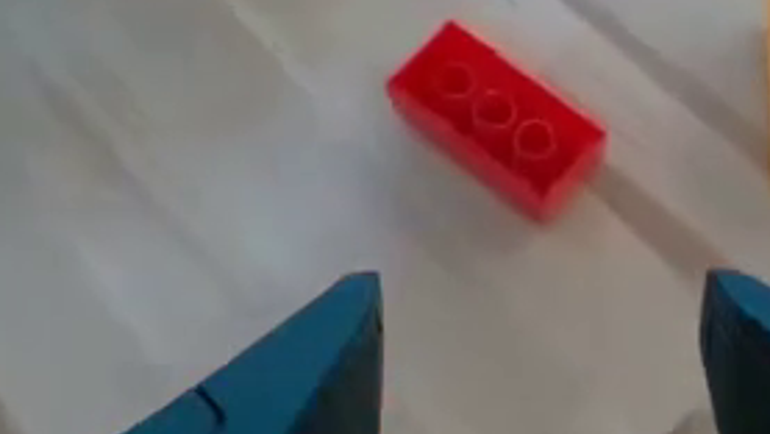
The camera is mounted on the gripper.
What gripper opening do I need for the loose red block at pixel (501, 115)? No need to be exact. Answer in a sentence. The width of the loose red block at pixel (501, 115) is 3 centimetres.
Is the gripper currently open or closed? The gripper is open.
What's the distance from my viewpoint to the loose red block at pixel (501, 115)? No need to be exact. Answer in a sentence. From the look of it, the loose red block at pixel (501, 115) is 28 centimetres from the camera.
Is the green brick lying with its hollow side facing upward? Yes, but the brick is red.
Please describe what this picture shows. A red toy brick lies upside down on a pale surface, with two blue and black gripper fingers visible at the bottom of the view.
